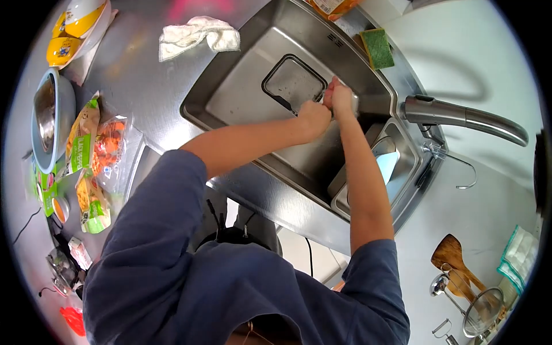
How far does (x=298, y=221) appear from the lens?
477 mm

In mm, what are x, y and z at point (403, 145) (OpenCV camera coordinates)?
(505, -110, 568)

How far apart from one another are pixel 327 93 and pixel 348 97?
61mm

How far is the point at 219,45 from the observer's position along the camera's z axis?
0.957 feet

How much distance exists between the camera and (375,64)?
341mm

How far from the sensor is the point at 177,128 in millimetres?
340

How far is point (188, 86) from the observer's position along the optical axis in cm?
31.7

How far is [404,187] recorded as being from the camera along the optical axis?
1.743 ft

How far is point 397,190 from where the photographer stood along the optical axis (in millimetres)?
535

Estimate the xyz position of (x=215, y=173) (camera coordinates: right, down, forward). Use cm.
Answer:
(-8.5, 0.0, 23.6)

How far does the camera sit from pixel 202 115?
1.594ft

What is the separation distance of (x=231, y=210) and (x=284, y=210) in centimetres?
33.2

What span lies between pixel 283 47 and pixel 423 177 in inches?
27.91

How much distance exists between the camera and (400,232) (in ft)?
1.63

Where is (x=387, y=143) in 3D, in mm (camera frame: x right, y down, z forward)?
(362, -98, 491)
